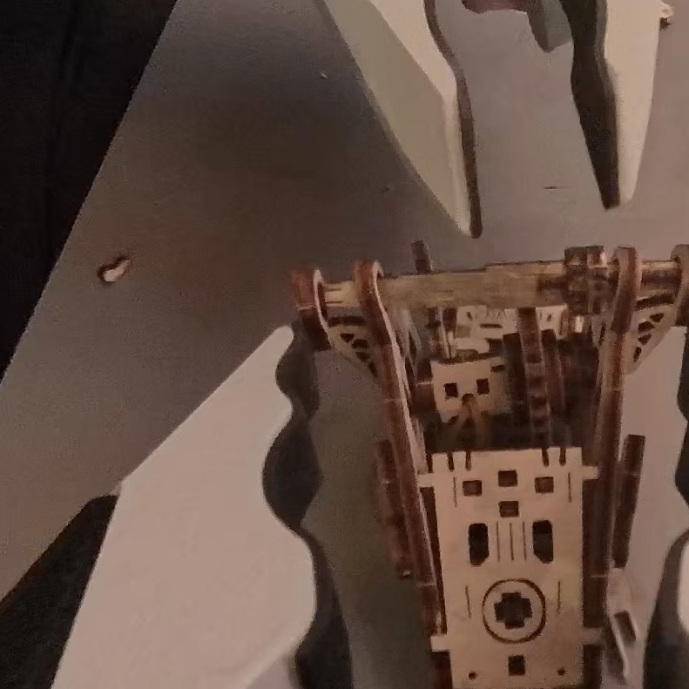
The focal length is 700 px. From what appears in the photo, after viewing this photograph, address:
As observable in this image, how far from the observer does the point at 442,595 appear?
141mm

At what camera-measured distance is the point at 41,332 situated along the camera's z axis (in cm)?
23.9

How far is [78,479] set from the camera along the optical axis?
0.208 m

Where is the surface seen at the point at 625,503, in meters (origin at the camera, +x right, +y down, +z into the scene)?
(0.059, 0.033, 0.135)

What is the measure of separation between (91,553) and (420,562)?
0.070 m

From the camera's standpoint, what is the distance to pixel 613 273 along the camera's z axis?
13.0 cm

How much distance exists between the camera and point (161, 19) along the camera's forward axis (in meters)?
0.334

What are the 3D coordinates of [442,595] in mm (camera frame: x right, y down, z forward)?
(21, 52, 141)

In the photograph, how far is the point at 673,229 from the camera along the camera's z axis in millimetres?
212

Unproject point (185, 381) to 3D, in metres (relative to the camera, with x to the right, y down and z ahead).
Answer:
(-0.043, 0.012, 0.218)

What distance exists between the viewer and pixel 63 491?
20.7 centimetres

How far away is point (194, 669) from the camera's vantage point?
0.070 metres

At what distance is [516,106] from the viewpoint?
255 mm
